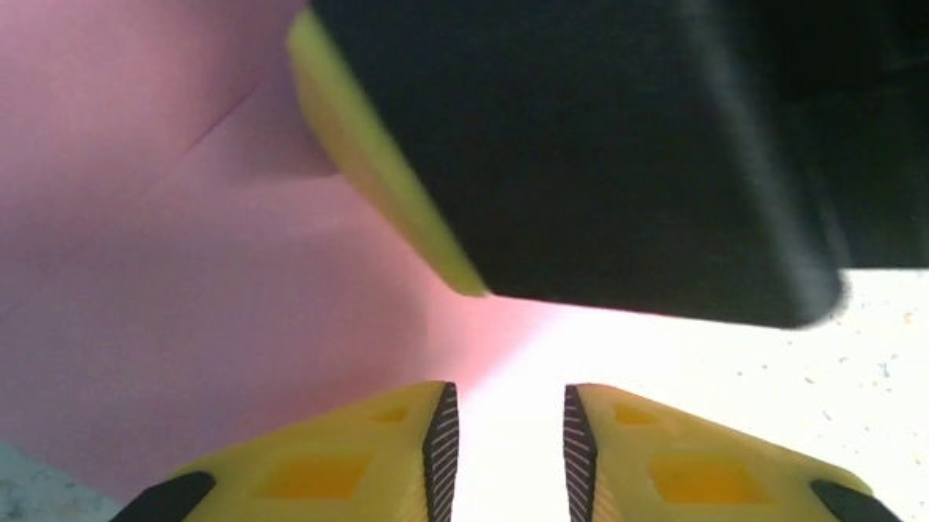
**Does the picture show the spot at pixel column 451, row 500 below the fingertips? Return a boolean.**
True.

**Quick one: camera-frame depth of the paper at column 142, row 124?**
Depth: 84mm.

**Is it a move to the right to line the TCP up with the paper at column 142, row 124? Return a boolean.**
false

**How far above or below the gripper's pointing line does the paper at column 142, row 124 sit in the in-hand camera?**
Shift 42mm up to line up.

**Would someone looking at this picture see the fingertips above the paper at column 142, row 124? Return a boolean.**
False.

